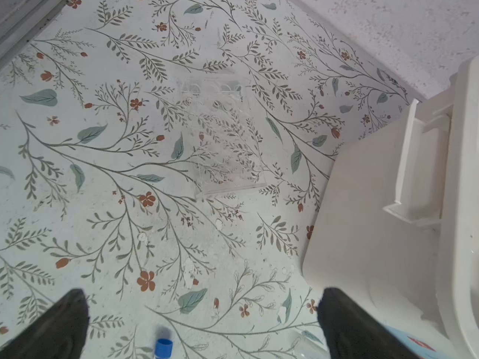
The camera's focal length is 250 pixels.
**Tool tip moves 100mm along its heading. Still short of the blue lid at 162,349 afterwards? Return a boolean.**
False

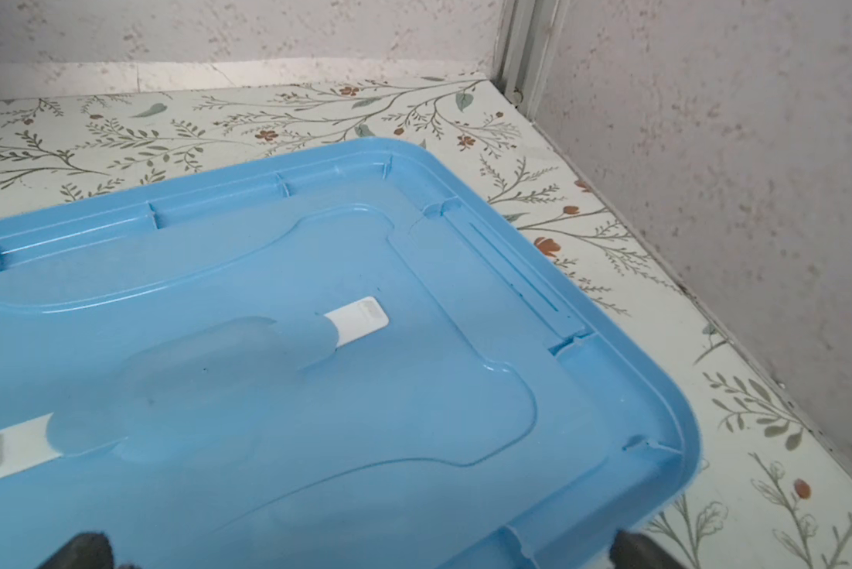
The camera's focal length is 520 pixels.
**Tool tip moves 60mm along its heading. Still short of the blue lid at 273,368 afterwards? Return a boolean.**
True

